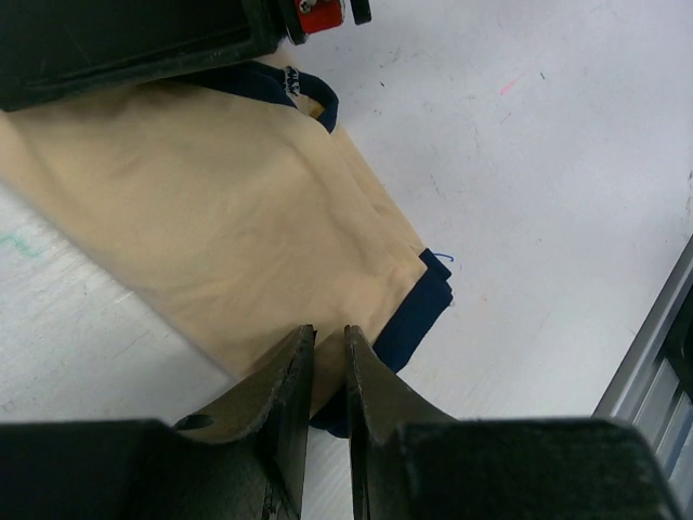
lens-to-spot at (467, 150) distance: 0.21 meters.
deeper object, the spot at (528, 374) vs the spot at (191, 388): The spot at (528, 374).
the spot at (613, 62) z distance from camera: 0.28 meters.
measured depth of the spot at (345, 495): 0.16 meters.
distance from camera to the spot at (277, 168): 0.14 meters.
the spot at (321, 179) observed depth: 0.15 meters.
